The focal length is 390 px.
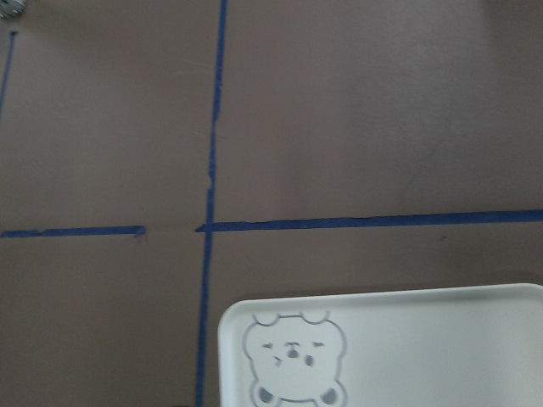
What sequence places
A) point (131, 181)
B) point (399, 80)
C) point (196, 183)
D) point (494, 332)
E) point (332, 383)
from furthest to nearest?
point (131, 181) → point (196, 183) → point (399, 80) → point (332, 383) → point (494, 332)

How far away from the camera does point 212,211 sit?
446 mm

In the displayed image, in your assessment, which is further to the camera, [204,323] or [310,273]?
[204,323]

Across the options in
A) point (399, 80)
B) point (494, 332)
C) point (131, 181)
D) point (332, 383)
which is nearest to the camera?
point (494, 332)

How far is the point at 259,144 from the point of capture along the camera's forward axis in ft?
1.459

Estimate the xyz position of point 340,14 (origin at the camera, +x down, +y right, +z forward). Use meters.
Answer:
(-0.213, 0.077, 0.446)

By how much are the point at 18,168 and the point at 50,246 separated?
146 millimetres

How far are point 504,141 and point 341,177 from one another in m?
0.151

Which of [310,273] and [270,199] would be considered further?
[270,199]

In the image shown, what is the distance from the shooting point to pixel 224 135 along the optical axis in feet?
1.521

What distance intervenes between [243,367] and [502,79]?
37.5 cm

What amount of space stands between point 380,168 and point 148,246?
280 millimetres

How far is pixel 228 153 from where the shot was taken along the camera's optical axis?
0.456 m

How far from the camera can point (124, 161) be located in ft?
1.668

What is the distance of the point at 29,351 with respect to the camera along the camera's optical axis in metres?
0.494

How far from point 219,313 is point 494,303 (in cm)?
26.0

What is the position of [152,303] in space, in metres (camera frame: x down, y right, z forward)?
(0.116, -0.137, 0.447)

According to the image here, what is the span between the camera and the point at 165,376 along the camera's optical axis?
42.1 cm

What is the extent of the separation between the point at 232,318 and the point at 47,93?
454 mm

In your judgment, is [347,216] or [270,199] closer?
[347,216]

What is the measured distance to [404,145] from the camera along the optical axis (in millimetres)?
388

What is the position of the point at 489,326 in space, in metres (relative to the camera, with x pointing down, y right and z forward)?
(0.104, 0.182, 0.327)

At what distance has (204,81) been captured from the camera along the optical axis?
0.492m
